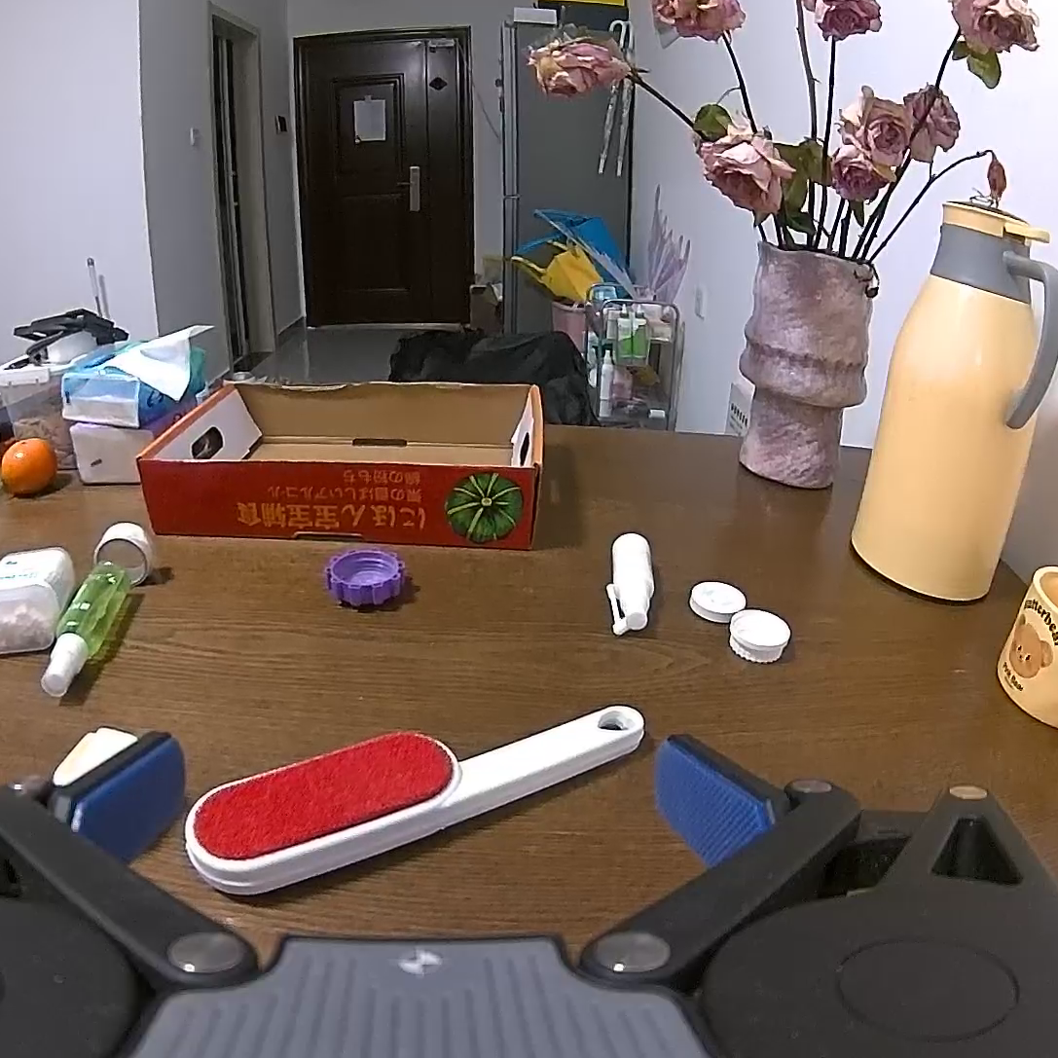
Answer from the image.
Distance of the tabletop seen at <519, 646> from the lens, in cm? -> Estimated at 47 cm.
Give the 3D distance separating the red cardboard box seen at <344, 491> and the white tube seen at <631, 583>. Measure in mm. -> 232 mm or so.
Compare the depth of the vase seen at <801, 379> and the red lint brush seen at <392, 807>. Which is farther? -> I'd go with the vase.
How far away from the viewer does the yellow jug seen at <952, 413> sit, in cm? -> 43 cm.
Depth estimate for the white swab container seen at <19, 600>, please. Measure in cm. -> 45 cm or so.
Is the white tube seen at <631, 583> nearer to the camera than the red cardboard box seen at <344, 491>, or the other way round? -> The white tube, by the look of it.
